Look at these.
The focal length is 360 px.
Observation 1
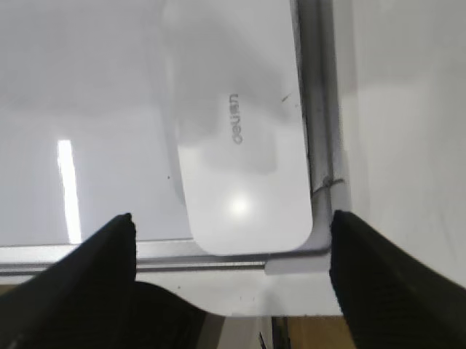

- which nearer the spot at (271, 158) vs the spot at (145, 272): The spot at (271, 158).
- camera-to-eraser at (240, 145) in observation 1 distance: 0.168m.
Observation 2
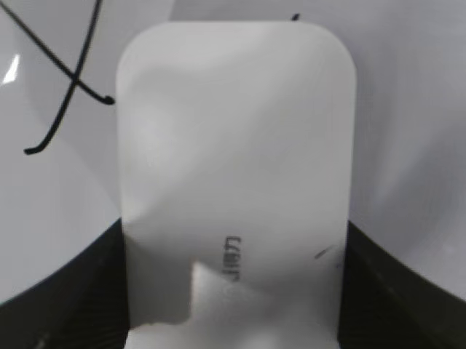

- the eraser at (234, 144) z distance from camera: 0.092m.
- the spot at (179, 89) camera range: 0.091m.
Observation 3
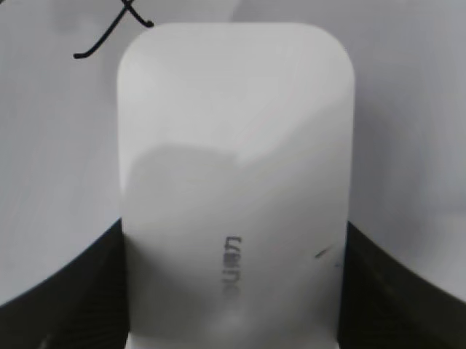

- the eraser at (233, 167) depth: 0.092m.
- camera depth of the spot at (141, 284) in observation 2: 0.100m.
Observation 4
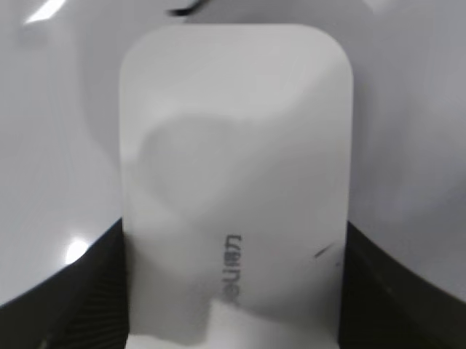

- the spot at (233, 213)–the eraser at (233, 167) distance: 0.012m.
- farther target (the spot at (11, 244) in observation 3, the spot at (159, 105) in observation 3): The spot at (11, 244) in observation 3.
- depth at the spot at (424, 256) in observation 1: 0.204m.
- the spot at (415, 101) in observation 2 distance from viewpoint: 0.120m.
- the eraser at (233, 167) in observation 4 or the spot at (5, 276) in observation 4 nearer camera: The eraser at (233, 167) in observation 4.
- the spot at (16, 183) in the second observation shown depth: 0.131m.
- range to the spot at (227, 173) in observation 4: 0.094m.
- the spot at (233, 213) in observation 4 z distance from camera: 0.095m.
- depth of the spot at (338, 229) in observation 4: 0.096m.
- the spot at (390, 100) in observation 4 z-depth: 0.123m.
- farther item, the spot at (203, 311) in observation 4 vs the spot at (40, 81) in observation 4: The spot at (40, 81) in observation 4.
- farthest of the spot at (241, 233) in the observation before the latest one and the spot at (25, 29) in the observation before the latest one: The spot at (25, 29) in the observation before the latest one.
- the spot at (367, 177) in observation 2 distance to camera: 0.128m.
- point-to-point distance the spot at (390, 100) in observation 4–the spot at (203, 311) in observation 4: 0.090m.
